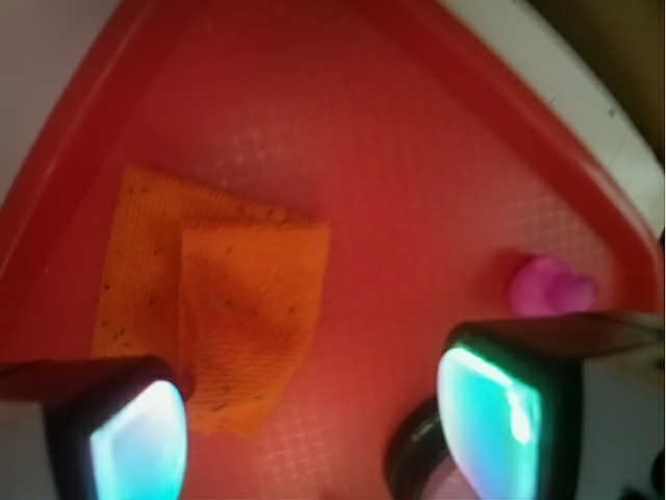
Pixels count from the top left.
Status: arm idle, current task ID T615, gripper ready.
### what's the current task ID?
T615

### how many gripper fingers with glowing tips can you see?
Two glowing gripper fingers are visible.

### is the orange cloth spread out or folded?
It's folded over on itself.

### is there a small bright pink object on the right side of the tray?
Yes, there is.

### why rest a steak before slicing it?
Resting helps the meat hold on to more of its juices when it's cut.

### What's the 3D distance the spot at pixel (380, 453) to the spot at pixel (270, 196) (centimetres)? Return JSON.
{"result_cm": 13.2}

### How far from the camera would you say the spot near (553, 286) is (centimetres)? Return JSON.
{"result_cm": 14.0}

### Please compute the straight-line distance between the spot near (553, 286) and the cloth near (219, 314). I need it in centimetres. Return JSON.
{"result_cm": 13.6}

